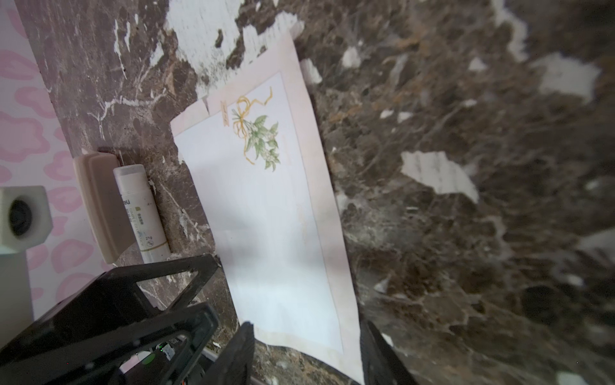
camera to the glue stick at [141, 213] distance pls
Answer in a sentence.
Answer: I'd estimate 21.9 cm.
i need the depth for the point at [277, 362]
Tell me briefly.
Answer: Depth: 17.4 cm.
At what distance from the camera does the point at [448, 243] appear? Tell me briefly.
Answer: 8.3 cm or so.
Estimate the camera's range to the point at [250, 235]. Tell me briefly.
Answer: Maybe 15.2 cm.
what depth is the point at [393, 31] at
Tell me briefly.
Answer: 7.7 cm or so.
